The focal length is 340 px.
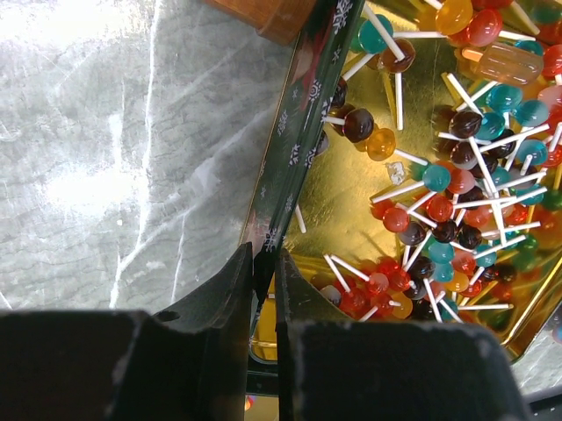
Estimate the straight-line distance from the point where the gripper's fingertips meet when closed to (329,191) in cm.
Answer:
5.0

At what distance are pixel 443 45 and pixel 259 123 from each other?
91 mm

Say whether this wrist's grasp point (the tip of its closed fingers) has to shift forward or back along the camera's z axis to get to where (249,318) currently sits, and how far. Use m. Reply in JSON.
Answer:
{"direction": "back", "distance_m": 0.024}

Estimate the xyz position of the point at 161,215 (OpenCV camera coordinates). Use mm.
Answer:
(-58, 1, 168)

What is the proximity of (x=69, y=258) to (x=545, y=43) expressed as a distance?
0.249 m

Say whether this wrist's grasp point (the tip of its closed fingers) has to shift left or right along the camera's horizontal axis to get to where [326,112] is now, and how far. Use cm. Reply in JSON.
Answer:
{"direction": "right", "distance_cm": 2.1}

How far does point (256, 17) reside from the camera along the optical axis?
0.386ft

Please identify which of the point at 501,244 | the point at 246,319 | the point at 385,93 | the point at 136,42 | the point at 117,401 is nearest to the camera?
the point at 117,401

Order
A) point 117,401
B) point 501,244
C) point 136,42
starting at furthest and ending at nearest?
point 501,244 > point 136,42 > point 117,401

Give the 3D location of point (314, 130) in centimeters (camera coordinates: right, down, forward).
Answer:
(1.1, -2.7, 11.1)

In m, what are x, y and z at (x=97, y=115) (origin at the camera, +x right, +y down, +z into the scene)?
(-0.077, -0.041, 0.143)

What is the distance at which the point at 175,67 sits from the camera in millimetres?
142

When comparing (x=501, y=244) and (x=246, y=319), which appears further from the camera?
(x=501, y=244)

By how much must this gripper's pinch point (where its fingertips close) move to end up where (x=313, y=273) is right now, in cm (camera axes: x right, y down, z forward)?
(2.5, 1.7, 4.7)

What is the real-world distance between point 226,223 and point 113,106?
0.074m

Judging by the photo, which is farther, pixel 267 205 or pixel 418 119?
pixel 418 119

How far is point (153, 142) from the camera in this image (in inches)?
6.01

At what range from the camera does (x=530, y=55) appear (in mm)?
151

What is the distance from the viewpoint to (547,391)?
34.3 cm

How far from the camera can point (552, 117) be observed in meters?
0.175

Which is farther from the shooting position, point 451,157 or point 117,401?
point 451,157

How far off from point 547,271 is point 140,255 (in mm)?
227

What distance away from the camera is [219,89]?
15.0 cm

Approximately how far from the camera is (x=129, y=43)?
0.134m

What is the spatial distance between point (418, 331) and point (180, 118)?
14.2cm

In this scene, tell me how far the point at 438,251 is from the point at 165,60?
0.170 meters

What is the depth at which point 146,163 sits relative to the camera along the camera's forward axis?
15.6cm
